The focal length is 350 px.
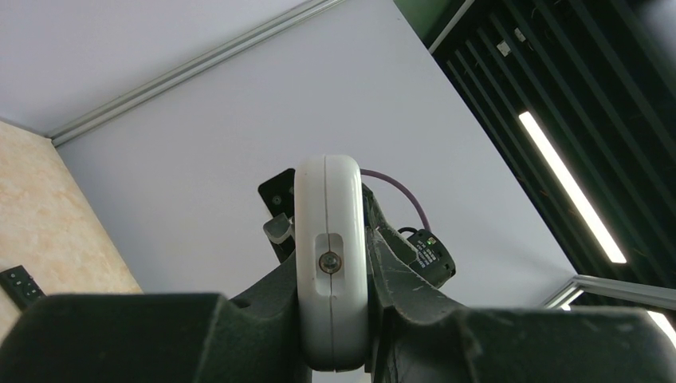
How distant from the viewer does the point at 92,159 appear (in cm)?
81.6

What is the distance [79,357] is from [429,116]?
97.7cm

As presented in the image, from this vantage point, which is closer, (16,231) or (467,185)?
(16,231)

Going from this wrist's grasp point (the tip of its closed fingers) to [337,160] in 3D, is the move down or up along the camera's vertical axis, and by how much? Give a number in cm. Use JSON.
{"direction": "up", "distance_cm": 2.7}

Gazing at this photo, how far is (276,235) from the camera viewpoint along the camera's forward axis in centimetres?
25.9

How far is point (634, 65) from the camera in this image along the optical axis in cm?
163.4

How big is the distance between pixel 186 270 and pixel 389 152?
58.2 centimetres

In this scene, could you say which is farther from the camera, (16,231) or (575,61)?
(575,61)

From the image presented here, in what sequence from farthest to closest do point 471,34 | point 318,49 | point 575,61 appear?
point 471,34 → point 575,61 → point 318,49

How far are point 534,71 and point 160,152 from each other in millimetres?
2119

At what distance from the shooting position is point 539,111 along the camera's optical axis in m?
2.237

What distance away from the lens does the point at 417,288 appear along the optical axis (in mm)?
91

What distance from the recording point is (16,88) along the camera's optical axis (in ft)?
2.041

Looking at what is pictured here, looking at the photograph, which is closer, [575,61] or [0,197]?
[0,197]

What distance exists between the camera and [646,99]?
162.5cm

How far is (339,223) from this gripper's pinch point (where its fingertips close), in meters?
0.064

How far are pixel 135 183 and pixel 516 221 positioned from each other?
0.990 m

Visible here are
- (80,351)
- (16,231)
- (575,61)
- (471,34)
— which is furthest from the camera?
(471,34)

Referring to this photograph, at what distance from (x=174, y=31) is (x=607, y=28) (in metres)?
1.939

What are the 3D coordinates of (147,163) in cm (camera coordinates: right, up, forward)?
(-47.6, 6.9, 83.3)

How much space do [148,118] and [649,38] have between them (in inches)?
81.25

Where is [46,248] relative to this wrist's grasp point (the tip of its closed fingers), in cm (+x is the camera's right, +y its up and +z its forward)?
(-47.4, -7.2, 39.4)

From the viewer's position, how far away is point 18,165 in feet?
1.969

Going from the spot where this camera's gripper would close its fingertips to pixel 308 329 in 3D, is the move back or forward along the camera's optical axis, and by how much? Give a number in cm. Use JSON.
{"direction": "back", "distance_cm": 6.6}

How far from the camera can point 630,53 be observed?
1.628 metres

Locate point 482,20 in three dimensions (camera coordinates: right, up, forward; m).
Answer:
(0.913, 1.123, 2.244)

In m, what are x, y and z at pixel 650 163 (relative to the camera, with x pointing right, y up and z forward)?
(1.593, 0.147, 1.770)
